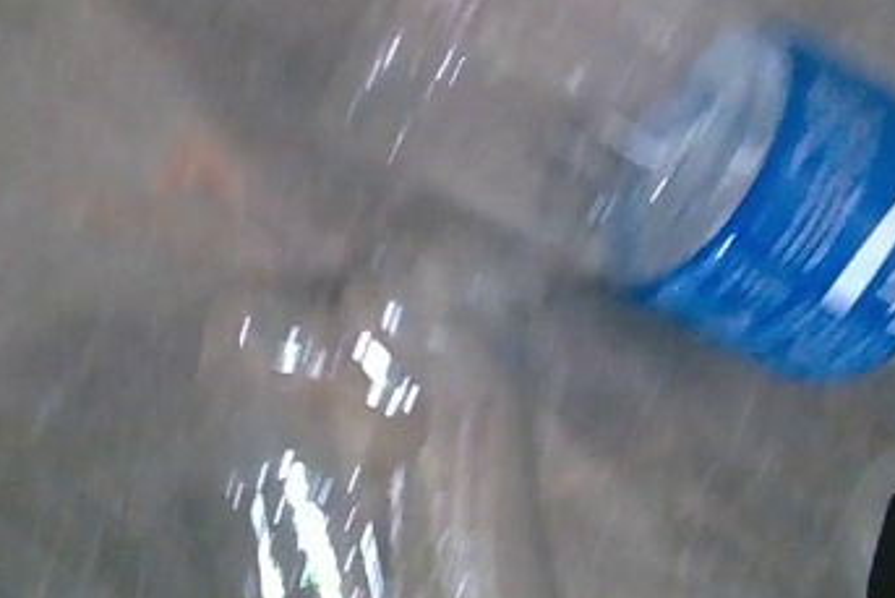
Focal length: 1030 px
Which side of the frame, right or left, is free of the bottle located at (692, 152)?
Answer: left
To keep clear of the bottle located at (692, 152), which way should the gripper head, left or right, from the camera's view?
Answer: left
